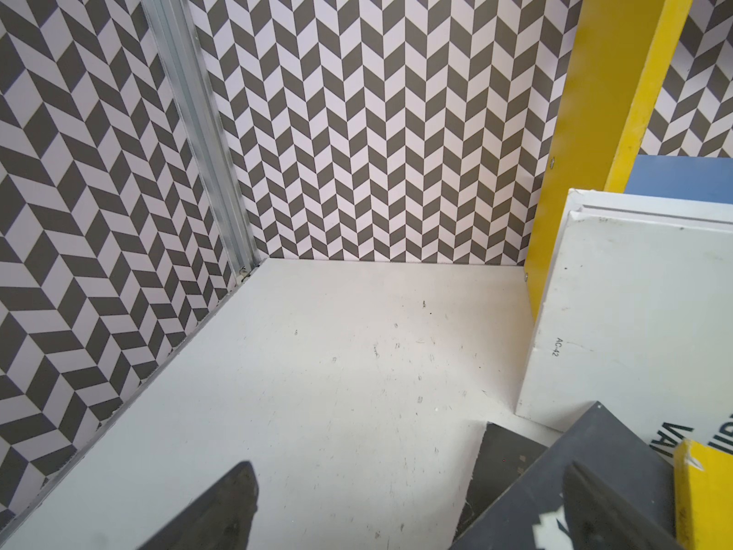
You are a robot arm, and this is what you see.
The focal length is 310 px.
Q1. Where along the depth axis is the black book at (548, 496), counting from the camera (centimeters)?
A1. 14.7 cm, roughly.

Q2. What depth would a depth sensor at the camera report for the surface at (612, 131) (centimeters)?
A2. I'd estimate 18.8 cm.

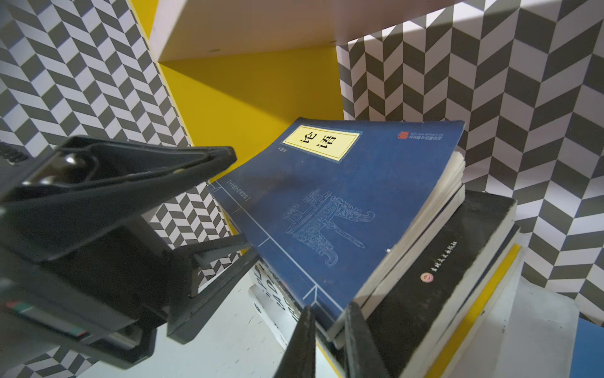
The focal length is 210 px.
Q3. Where along the depth axis is the navy book at (343, 196), counting from the camera (centimeters)?
A3. 13.8 cm, roughly.

Q4. What depth would a depth sensor at the camera report for the surface at (245, 102) (centimeters)?
A4. I'd estimate 21.8 cm.

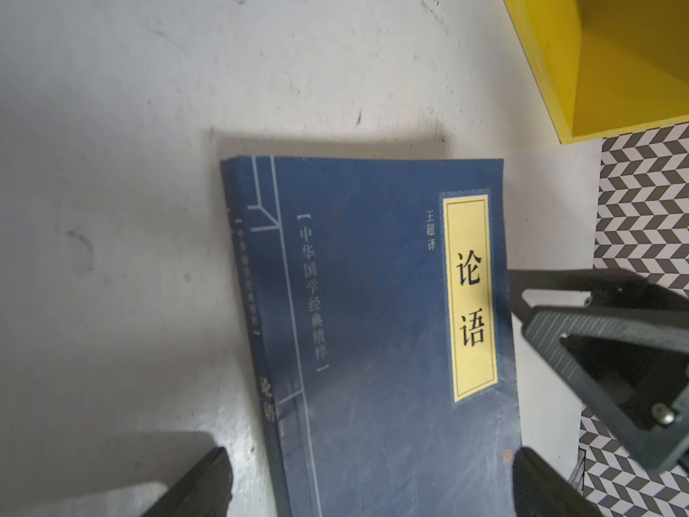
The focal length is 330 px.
Q5. Where along the depth axis is the book at (367, 312), counting from the camera (centimeters)?
A5. 12.3 cm, roughly.

Q6. What depth would a depth sensor at the camera report for the surface at (433, 306) (centimeters)?
A6. I'd estimate 14.3 cm.

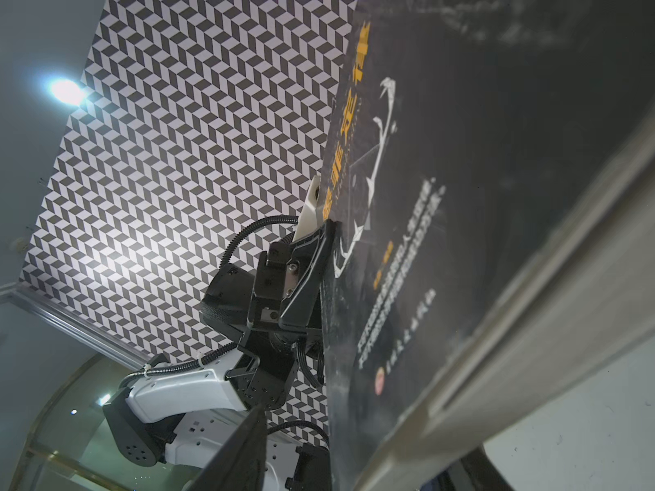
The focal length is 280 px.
Q7. Where along the depth axis is the cover at (475, 191), counting from the camera (centimeters)?
A7. 4.4 cm, roughly.

Q8. What depth would a depth sensor at the camera report for the surface at (361, 73) (centimeters)?
A8. I'd estimate 14.9 cm.

